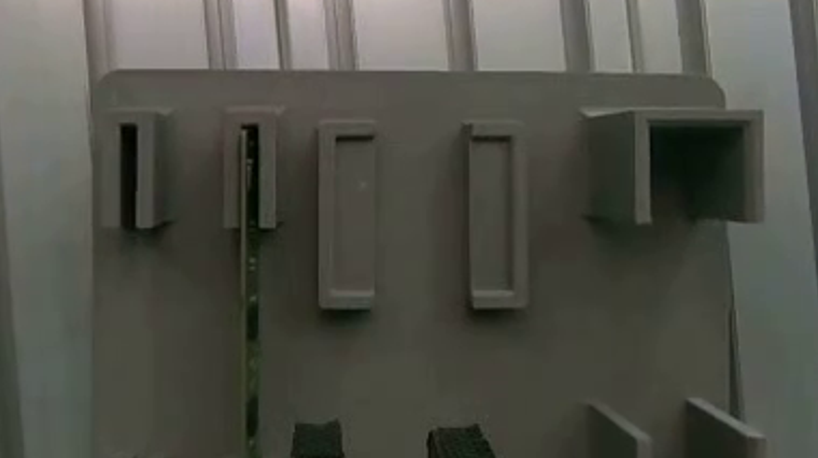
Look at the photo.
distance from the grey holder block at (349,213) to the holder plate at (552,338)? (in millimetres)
78 millimeters
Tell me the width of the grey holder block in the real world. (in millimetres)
18 millimeters
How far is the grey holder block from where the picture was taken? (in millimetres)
266 millimeters
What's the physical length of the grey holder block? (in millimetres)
58 millimeters
